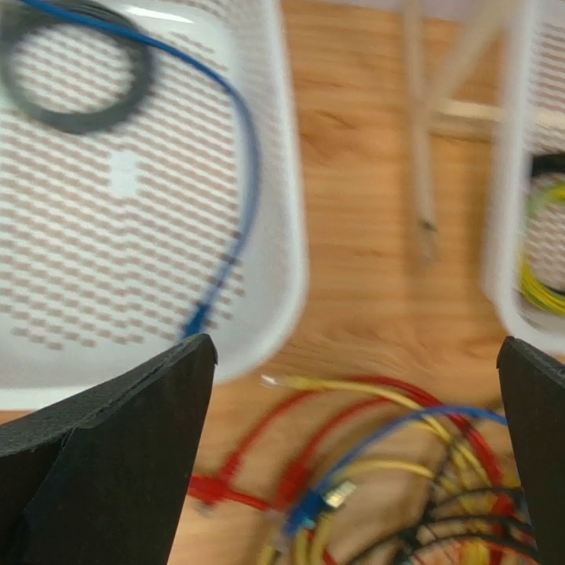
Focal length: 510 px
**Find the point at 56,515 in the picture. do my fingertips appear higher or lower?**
higher

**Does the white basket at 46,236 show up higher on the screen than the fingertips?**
yes

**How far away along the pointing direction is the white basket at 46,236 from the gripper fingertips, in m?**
roughly 0.182 meters

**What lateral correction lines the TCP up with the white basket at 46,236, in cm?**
left: 22.9 centimeters

